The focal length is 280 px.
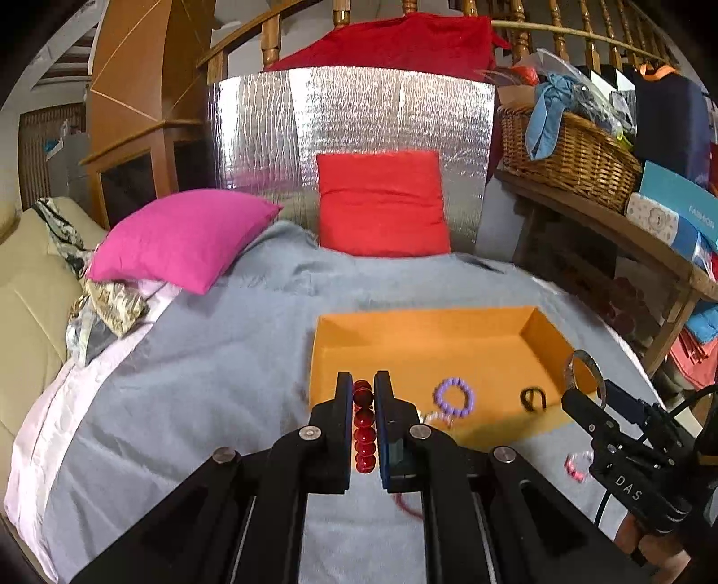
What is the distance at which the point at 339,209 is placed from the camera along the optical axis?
0.787m

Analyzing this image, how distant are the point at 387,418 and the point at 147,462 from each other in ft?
1.115

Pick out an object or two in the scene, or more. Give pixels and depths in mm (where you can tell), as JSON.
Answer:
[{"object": "orange box", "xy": [545, 335], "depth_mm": 373}, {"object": "bangle", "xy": [584, 366]}, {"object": "wicker basket", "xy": [566, 153], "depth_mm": 461}, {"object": "black ring", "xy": [533, 399]}, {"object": "pale bead bracelet", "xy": [433, 416]}, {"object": "pink-and-clear bead bracelet", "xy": [579, 465]}]

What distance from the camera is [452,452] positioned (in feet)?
0.202

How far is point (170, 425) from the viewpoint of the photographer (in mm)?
275

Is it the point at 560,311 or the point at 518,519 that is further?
the point at 560,311

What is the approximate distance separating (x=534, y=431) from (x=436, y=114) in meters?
0.934

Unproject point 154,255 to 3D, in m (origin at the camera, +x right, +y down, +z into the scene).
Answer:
(-0.363, -0.093, 0.384)

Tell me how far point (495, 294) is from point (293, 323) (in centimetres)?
42.7

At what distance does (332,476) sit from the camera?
0.199 feet

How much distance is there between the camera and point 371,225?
0.771 meters

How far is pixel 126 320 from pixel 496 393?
70.1cm

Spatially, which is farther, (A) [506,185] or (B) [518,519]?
(A) [506,185]

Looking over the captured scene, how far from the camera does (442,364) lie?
38.2cm

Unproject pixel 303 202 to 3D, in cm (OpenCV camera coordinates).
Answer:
(-19.9, -38.2, 92.8)

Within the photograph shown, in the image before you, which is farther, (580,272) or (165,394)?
(580,272)

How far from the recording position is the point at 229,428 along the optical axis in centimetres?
28.8

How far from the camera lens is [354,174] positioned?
2.623ft
